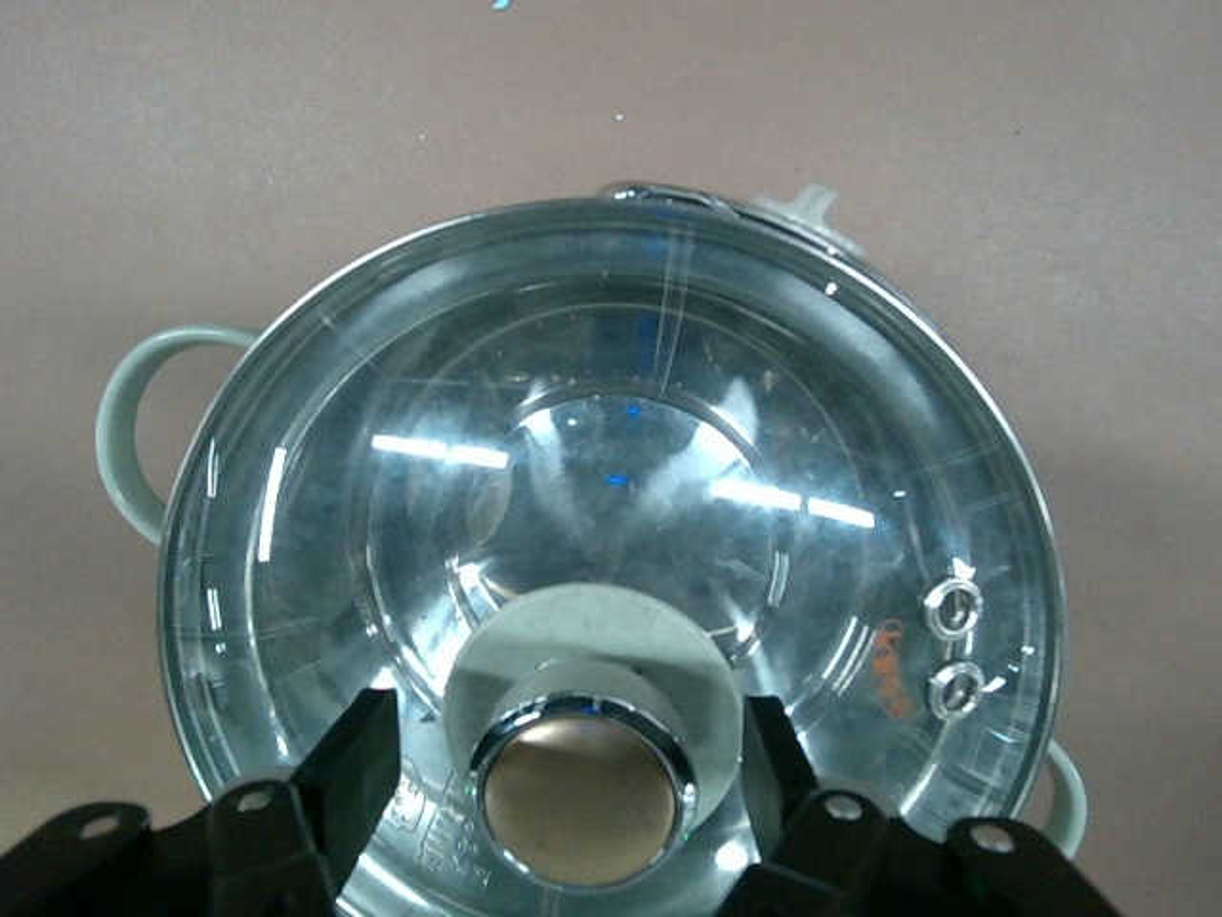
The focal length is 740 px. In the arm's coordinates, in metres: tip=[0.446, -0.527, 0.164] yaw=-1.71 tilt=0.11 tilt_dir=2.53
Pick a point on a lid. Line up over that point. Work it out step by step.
Lid: pixel (659, 396)
Going straight down, the gripper lands at: (570, 746)
Offset right in the image ≈ 0.021 m
Offset up in the image ≈ 0.073 m
Image right, in the arm's axes = (cos(yaw), sin(yaw)) = (cos(-1.71), sin(-1.71)) = (-0.139, -0.990)
Image up, in the arm's axes = (-sin(yaw), cos(yaw)) = (0.990, -0.139)
Move = offset right * image right + offset up * image up = 0.021 * (-0.139, -0.990) + 0.073 * (0.990, -0.139) = (0.069, -0.031) m
Target = tip + move = (0.446, -0.527) + (0.069, -0.031) = (0.515, -0.558) m
Distance to move = sqrt(0.069^2 + (-0.031)^2) = 0.076 m
Lined up to begin with (within 0.02 m)? 0.076 >= 0.02, so no
